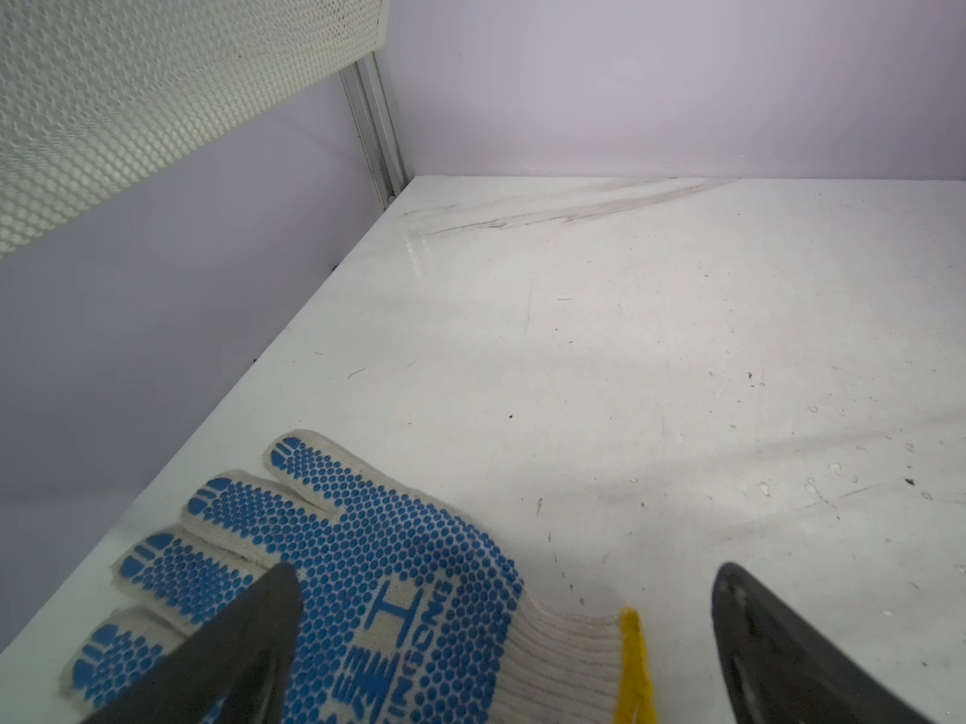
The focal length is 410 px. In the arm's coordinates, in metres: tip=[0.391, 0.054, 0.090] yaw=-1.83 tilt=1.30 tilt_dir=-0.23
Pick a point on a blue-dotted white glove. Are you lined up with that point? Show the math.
Blue-dotted white glove: pixel (426, 639)
Going straight down, the gripper lands at: (529, 667)
Gap right in the picture ≈ -0.037 m
Gap up in the picture ≈ 0.009 m
Picture right, in the arm's axes = (cos(yaw), sin(yaw)) = (cos(-1.83), sin(-1.83)) = (-0.256, -0.967)
Picture up, in the arm's axes = (-sin(yaw), cos(yaw)) = (0.967, -0.256)
Move = gap right × picture right + gap up × picture up = -0.037 × (-0.256, -0.967) + 0.009 × (0.967, -0.256) = (0.018, 0.033) m
Target = tip + move = (0.391, 0.054) + (0.018, 0.033) = (0.409, 0.087) m
Distance to move = √(0.018² + 0.033²) = 0.038 m
Lined up (within 0.02 m)? 0.038 ≥ 0.02, so no
